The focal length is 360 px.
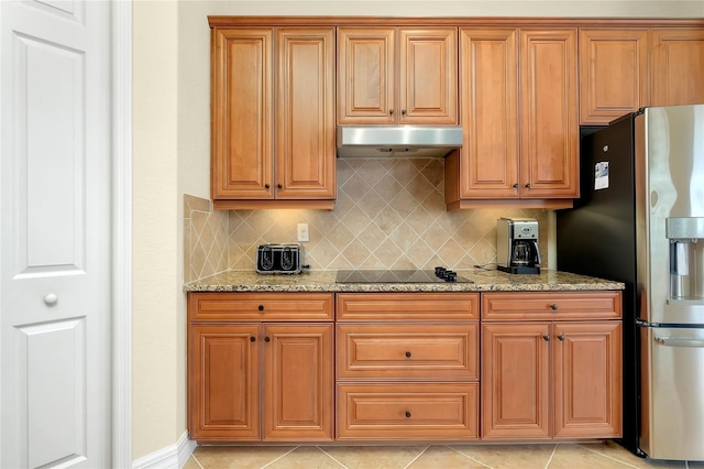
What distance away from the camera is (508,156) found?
2152 mm

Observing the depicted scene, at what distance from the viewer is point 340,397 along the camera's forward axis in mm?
1850

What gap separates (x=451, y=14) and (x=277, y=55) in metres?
1.30

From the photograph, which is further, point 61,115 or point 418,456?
point 418,456

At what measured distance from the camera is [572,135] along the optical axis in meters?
2.15

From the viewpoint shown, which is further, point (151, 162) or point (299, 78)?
point (299, 78)

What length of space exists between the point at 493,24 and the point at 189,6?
5.67 ft

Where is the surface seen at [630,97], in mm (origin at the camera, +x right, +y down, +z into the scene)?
(1692, -831, 2154)

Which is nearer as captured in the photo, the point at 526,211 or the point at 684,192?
the point at 684,192

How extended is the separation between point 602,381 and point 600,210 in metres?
0.94

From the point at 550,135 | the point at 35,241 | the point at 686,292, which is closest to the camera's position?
the point at 35,241

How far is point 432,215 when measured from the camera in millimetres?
2518

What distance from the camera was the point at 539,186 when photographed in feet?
7.09

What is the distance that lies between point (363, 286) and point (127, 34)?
1.65 m

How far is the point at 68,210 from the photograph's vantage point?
1.57 m

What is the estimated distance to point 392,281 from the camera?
6.50 ft

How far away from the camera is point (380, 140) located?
6.51 feet

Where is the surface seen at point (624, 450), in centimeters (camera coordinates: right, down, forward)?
(145, 116, 190)

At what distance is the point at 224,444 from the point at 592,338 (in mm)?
2045

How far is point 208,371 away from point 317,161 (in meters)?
1.31

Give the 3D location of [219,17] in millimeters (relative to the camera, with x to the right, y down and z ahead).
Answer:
(-784, -1286, 2102)

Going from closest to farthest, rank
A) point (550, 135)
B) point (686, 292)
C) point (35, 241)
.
point (35, 241) → point (686, 292) → point (550, 135)

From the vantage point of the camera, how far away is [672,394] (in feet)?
5.67
